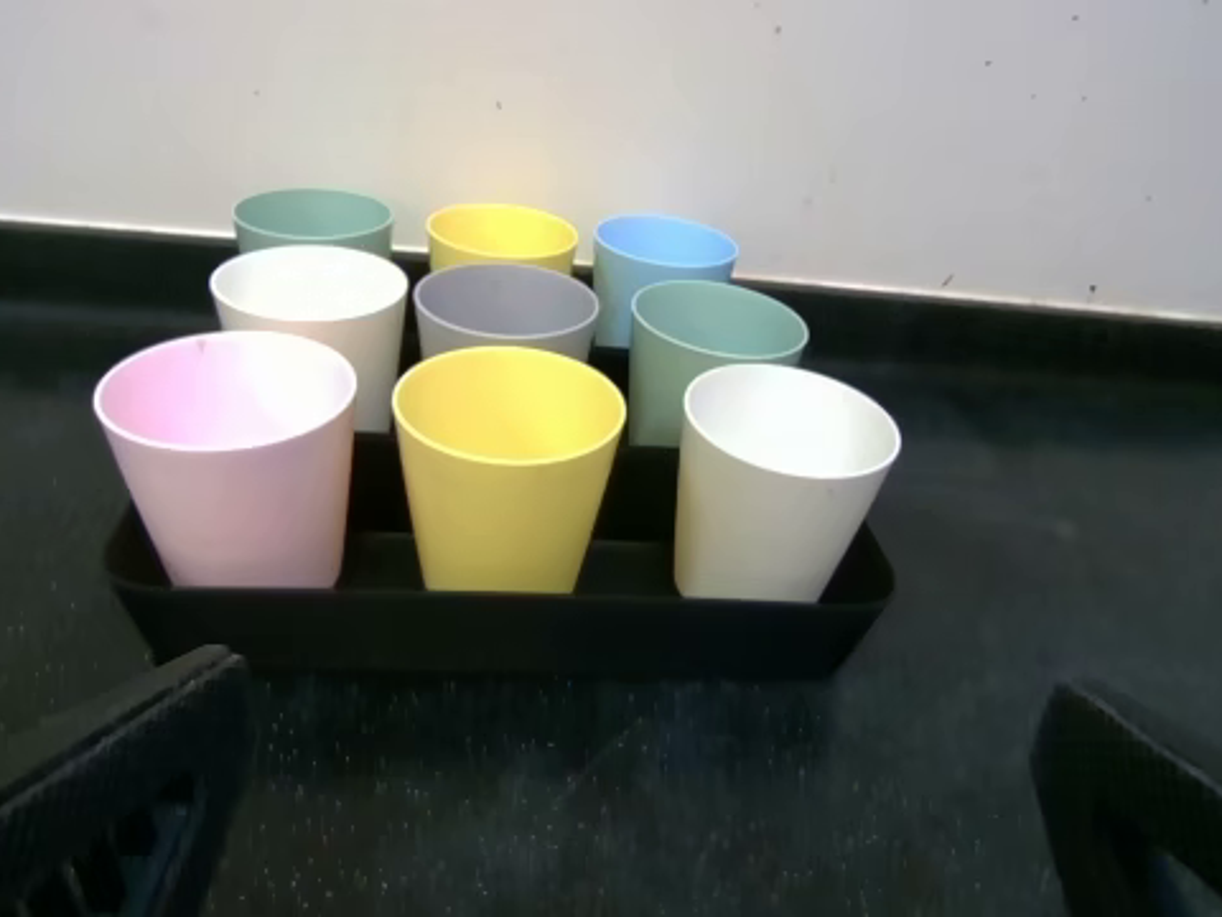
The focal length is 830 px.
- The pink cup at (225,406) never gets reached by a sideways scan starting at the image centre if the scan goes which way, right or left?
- Right
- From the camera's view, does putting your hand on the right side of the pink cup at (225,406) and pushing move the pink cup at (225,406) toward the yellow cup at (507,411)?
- No
